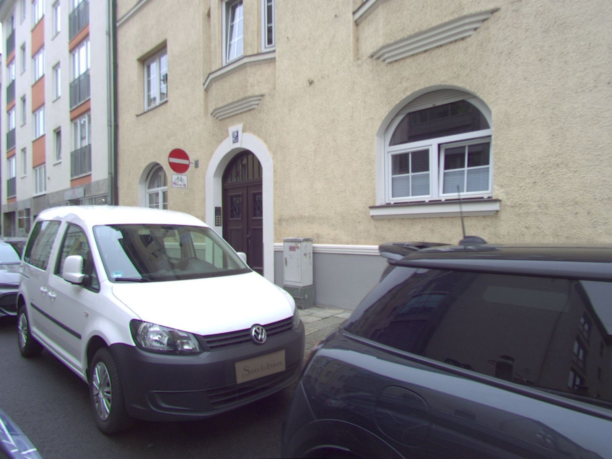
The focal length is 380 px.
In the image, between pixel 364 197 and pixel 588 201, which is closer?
pixel 588 201

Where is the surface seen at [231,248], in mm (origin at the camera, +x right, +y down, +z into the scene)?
(-845, 206, 4297)

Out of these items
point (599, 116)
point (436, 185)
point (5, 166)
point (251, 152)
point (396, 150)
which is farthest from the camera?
point (5, 166)

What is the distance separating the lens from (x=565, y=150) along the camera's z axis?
439 centimetres

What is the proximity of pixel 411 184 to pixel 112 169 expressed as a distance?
10.5 m

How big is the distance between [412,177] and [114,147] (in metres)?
10.5

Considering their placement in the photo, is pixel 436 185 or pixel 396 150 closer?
pixel 436 185

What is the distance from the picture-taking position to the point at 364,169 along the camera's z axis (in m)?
6.13

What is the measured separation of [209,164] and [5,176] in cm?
2150

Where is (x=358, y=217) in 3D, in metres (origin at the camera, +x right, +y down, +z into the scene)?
(0.85, -0.20, 6.19)

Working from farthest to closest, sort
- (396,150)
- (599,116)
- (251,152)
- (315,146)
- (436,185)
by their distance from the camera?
(251,152), (315,146), (396,150), (436,185), (599,116)

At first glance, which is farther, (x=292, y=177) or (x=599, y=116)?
(x=292, y=177)

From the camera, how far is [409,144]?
19.3 feet

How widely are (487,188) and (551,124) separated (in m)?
1.05

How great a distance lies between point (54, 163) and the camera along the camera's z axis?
1683cm

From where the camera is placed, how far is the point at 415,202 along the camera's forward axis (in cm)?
547

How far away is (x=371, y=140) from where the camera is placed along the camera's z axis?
19.8ft

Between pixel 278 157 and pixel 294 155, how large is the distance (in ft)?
1.41

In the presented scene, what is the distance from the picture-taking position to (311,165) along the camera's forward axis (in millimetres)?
6844

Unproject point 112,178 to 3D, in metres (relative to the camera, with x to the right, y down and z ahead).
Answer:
(-6.46, -1.65, 12.60)

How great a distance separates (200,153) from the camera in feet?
30.1

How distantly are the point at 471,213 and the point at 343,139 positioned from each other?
2413 mm

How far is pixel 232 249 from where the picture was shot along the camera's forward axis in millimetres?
4287
